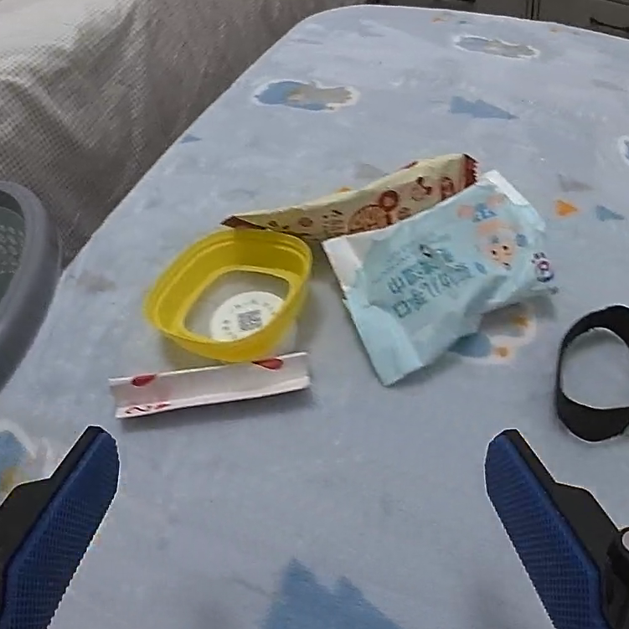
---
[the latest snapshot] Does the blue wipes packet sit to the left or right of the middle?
Right.

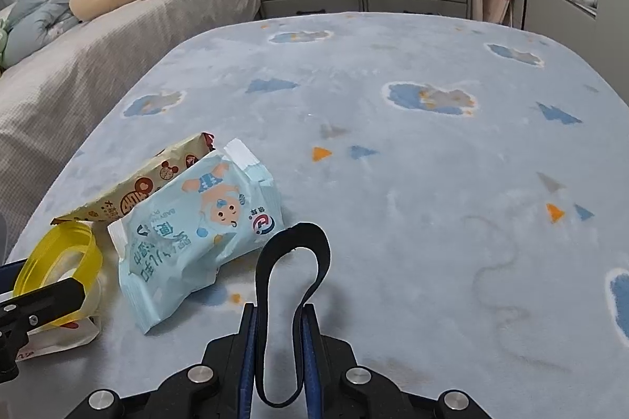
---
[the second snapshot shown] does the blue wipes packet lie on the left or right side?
Left.

